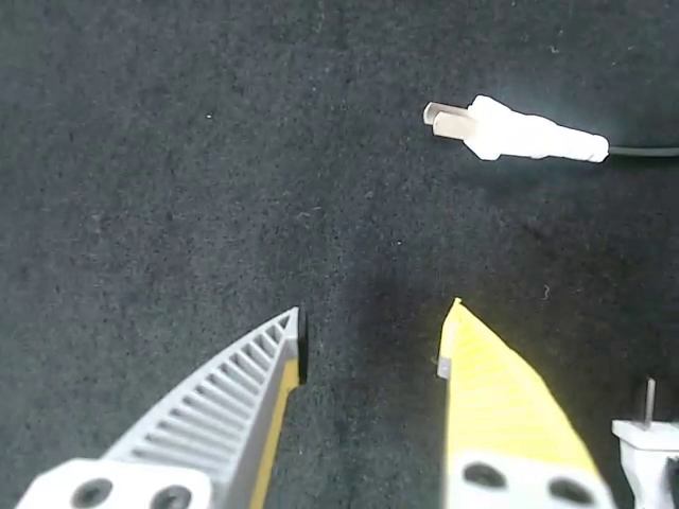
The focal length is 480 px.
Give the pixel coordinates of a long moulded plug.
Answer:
[520, 134]

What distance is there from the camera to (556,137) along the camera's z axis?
141 millimetres

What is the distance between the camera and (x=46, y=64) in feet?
0.536

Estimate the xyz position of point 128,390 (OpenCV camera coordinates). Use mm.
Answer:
(-65, 46, 158)

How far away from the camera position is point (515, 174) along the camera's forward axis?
0.492 ft

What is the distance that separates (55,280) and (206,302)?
52mm

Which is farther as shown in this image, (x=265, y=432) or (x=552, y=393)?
(x=552, y=393)

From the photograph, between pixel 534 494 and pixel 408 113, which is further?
pixel 408 113

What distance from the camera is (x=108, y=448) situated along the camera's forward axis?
0.158 metres

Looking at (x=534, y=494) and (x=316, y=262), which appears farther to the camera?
(x=316, y=262)

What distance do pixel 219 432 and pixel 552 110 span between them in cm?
13.2

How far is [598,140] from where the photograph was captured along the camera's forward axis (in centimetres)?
14.2

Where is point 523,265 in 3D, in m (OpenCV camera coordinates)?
(0.060, 0.005, 0.149)

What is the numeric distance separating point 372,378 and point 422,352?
0.018 meters

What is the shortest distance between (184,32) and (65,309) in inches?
3.91

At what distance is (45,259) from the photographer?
6.35 inches

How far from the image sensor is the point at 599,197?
0.485 ft

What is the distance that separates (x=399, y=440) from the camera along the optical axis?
5.91 inches
